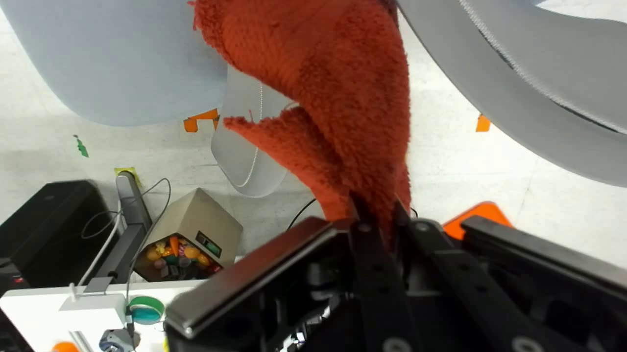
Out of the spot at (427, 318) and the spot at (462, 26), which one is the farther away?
The spot at (462, 26).

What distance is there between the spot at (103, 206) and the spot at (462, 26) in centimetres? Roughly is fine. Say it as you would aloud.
One hundred sixty-one centimetres.

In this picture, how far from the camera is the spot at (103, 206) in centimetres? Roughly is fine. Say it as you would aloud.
One hundred fifty centimetres.

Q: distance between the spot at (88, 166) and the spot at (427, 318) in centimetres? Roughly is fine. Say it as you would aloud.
One hundred sixty-two centimetres.

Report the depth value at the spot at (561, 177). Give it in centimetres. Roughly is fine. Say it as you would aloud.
One hundred thirty-five centimetres.

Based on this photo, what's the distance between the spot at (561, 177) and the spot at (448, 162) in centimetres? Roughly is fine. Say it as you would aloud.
Forty-three centimetres.

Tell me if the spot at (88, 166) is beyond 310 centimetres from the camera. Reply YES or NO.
NO.

